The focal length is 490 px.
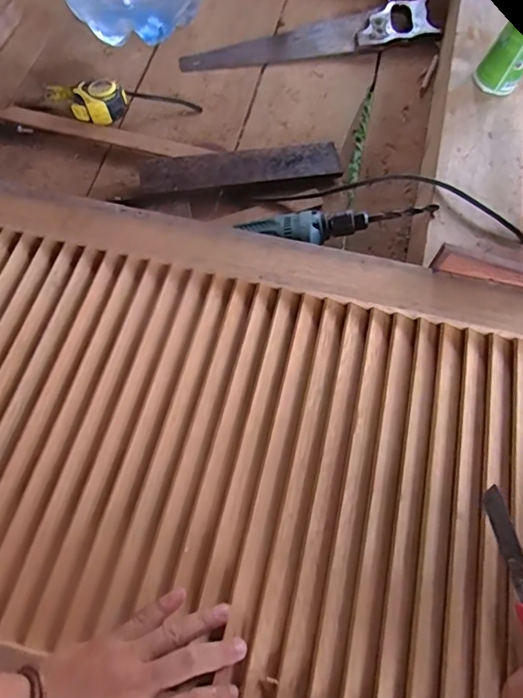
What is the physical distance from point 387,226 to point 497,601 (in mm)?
492

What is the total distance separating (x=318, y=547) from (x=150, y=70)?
800mm

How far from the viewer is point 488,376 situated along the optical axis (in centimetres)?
51.0

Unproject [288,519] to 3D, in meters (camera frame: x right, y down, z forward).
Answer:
(0.024, 0.154, 0.444)

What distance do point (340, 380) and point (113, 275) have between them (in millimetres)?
276

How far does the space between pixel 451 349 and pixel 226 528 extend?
11.51 inches

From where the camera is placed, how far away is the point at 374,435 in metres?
0.479

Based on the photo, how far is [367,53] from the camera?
86.2 centimetres

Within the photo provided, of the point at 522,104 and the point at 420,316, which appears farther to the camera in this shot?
the point at 522,104

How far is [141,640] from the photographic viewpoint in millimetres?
377

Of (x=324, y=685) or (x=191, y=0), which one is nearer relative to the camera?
(x=324, y=685)

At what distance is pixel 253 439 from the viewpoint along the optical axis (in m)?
0.473

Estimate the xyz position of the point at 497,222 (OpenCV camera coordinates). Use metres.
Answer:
(0.300, -0.162, 0.626)

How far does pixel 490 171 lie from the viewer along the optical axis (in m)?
0.665

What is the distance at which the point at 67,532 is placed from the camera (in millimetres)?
437

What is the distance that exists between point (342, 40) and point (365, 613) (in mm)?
908

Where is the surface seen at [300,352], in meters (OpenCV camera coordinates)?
(0.040, 0.004, 0.511)

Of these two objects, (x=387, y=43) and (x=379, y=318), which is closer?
(x=379, y=318)

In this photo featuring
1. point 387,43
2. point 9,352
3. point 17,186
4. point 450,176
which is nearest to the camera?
point 9,352

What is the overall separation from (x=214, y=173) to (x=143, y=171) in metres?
0.111

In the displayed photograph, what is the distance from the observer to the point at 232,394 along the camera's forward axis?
1.606ft

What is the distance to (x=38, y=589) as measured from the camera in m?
0.417

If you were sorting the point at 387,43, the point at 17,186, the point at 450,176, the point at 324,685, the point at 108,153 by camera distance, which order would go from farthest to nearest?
the point at 387,43
the point at 108,153
the point at 450,176
the point at 17,186
the point at 324,685
